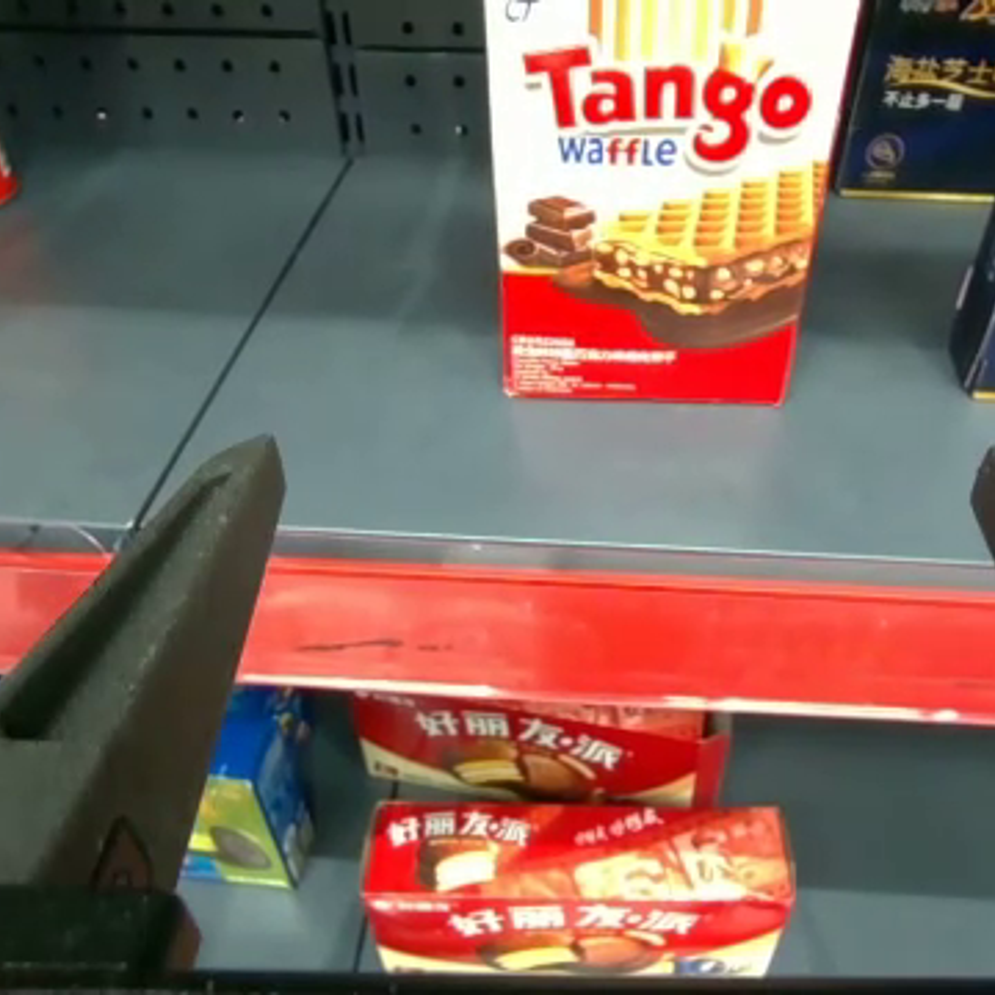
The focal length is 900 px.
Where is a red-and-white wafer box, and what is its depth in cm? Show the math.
Pixel: (653, 192)
Opposite edges: (496, 201), (825, 201)
Span in pixels = 825 - 496 = 329 px
True span ≈ 10.1 cm
Distance from the camera = focal length * true span / span in pixels = 900 * 10.1 / 329 = 27.6 cm
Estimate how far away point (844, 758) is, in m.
0.686
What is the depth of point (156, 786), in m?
0.085
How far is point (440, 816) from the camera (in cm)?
53.4
